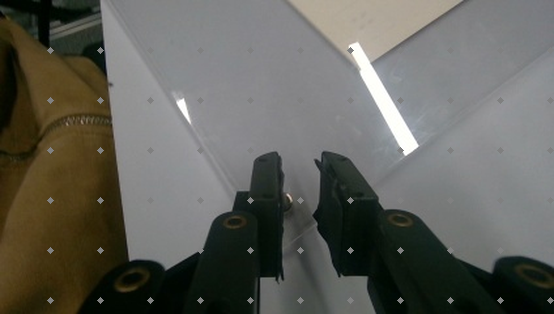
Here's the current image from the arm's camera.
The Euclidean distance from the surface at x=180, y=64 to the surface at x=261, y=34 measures 6 cm.
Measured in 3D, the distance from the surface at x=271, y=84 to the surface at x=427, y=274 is 15 cm.
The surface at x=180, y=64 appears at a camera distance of 19 cm.
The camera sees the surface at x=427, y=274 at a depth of 5 cm.
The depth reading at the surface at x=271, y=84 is 18 cm.
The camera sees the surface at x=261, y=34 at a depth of 19 cm.
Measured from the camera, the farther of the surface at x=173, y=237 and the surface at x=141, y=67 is the surface at x=141, y=67.
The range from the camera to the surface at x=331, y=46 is 18 cm.
